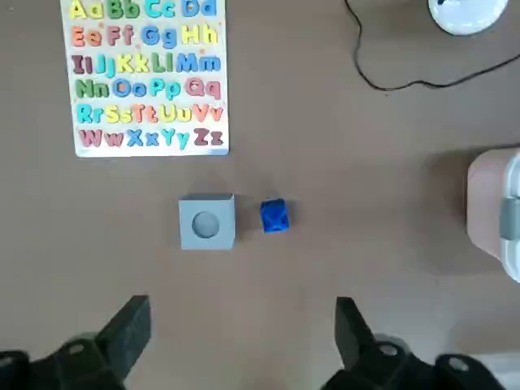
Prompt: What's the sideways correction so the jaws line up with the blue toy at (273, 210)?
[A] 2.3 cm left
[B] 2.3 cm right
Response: B

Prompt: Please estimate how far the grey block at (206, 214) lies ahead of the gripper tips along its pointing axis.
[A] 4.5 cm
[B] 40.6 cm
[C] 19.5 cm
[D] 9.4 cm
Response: B

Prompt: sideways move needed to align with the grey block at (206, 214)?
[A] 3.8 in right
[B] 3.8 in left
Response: B

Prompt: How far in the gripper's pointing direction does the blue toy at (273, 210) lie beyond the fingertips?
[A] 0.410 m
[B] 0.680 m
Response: A

